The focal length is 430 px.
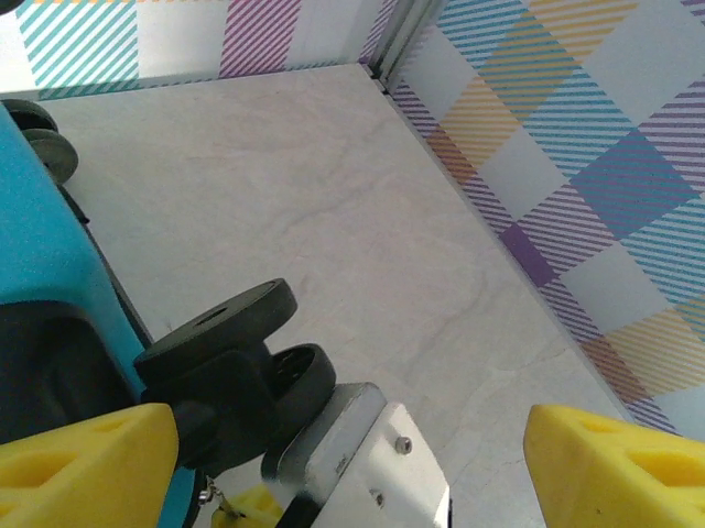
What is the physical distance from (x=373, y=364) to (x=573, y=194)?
318mm

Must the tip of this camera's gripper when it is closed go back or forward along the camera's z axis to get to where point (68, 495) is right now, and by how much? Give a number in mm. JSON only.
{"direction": "back", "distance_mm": 33}

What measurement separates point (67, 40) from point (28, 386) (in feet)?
1.217

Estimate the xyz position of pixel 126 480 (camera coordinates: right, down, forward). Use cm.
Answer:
(-3.8, 3.7, 7.4)

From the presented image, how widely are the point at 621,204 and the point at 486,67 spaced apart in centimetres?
22.5

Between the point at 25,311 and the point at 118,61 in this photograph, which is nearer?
the point at 25,311

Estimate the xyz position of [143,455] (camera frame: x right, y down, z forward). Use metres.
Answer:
(-0.038, 0.036, 0.080)

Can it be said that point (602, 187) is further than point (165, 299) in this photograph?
Yes

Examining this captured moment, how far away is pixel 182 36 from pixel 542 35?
375 millimetres

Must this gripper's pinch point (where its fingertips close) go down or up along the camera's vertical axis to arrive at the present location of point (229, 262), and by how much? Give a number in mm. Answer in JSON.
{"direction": "up", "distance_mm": 38}

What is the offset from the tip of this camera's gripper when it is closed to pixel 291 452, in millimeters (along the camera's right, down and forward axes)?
(-17, 19, 33)

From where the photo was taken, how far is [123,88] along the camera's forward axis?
42.1 cm

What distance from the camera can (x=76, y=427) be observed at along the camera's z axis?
0.078m

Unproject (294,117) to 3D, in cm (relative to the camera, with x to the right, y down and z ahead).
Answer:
(-5.7, -16.6, 48.1)

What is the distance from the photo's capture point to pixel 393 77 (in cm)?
62.1

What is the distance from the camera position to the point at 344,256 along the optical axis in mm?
418

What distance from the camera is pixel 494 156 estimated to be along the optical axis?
0.559m

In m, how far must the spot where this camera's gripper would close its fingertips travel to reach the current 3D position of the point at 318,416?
0.046

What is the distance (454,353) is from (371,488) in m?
0.309

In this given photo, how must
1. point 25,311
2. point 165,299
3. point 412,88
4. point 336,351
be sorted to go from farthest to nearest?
1. point 412,88
2. point 336,351
3. point 165,299
4. point 25,311

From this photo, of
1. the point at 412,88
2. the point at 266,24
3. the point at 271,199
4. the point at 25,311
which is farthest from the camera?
the point at 412,88

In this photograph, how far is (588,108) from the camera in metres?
0.455

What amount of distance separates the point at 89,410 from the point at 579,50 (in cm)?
52.3

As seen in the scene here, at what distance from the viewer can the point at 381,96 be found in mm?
560

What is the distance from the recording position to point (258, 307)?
0.133 metres

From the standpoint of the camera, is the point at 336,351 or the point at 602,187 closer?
the point at 336,351

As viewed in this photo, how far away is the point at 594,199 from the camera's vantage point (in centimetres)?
48.3
